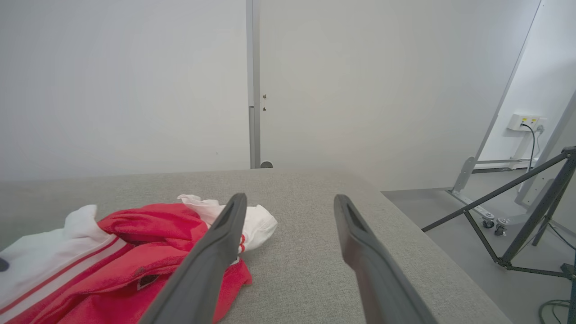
the spot at pixel (x=372, y=60) distance from viewpoint (inches) = 26.3
Euclidean the spot at pixel (x=425, y=57)–the spot at pixel (x=316, y=173) (inches) = 22.4
camera range to the spot at pixel (x=203, y=249) (inches) = 2.9
the spot at pixel (x=316, y=173) distance from viewpoint (inches) = 19.1
